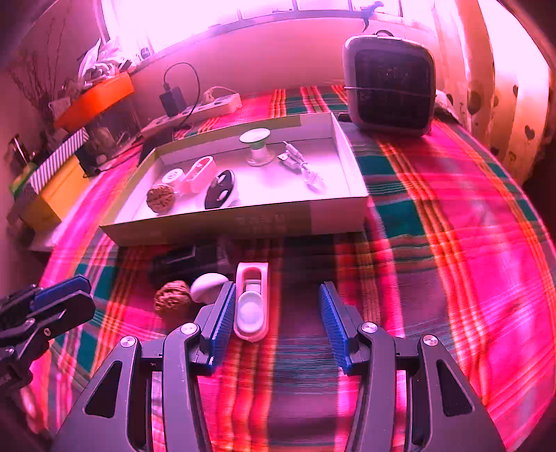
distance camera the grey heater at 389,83 around 0.175m
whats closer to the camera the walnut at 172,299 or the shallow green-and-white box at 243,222 the walnut
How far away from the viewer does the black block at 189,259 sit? around 0.134m
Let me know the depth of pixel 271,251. around 0.153m
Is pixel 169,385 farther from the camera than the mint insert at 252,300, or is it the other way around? the mint insert at 252,300
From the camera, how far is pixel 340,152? around 0.197m
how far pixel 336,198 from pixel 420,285 around 0.080m
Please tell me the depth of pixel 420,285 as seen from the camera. around 0.114m
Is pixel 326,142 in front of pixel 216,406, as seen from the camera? no
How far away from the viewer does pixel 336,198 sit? around 0.125m
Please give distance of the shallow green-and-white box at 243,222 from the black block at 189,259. around 0.045m
